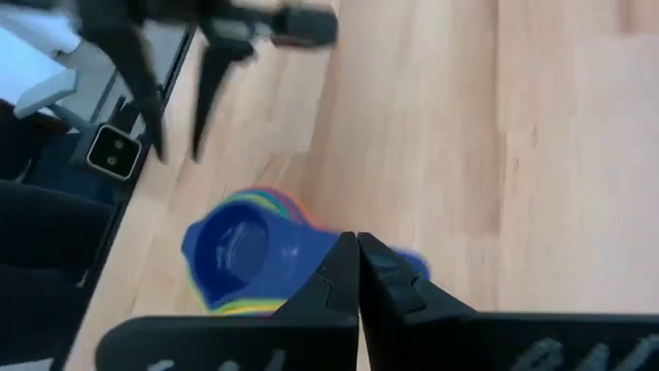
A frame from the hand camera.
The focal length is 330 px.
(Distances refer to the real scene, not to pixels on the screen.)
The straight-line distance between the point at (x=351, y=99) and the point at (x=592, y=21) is 17 cm.
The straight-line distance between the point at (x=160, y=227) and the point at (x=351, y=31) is 25 cm.
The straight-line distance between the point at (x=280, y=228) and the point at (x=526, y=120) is 17 cm.
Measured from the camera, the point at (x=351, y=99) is 28 cm away.
